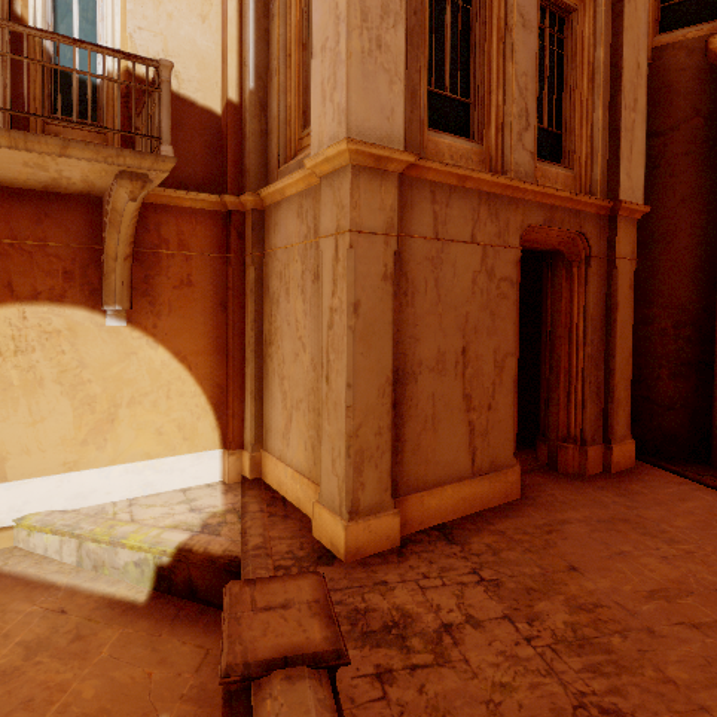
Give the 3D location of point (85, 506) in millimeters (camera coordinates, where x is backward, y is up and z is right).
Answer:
(-6959, -2106, -3942)

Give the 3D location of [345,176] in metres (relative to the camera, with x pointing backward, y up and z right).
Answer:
(-5.10, 2.02, -0.14)

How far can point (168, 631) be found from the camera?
17.8 ft

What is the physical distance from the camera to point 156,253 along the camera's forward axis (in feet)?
23.4

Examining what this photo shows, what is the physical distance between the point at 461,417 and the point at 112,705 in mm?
4819

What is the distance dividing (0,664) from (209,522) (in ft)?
7.89

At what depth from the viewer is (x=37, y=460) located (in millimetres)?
6593

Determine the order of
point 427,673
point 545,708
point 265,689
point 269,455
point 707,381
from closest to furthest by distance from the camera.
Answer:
1. point 265,689
2. point 545,708
3. point 427,673
4. point 269,455
5. point 707,381

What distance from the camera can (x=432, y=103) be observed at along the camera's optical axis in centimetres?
634

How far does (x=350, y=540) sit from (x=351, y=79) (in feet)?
16.5

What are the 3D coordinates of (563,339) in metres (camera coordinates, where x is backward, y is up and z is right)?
(-8.25, 0.35, 3.50)

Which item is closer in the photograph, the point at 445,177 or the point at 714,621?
the point at 714,621

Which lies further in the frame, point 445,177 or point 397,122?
point 445,177

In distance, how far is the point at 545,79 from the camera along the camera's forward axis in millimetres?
7579

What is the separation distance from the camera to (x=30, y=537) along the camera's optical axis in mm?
6499

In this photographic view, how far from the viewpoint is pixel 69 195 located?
640 centimetres

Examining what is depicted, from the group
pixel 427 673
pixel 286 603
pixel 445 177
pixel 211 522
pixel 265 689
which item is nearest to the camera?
pixel 265 689

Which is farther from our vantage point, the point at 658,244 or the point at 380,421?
the point at 658,244

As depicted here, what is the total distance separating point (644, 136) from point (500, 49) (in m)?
3.50

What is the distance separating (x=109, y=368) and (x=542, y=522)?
6.43 meters

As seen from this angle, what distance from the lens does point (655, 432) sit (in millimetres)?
9578

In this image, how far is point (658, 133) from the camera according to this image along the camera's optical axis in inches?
353

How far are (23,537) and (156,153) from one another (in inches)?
213
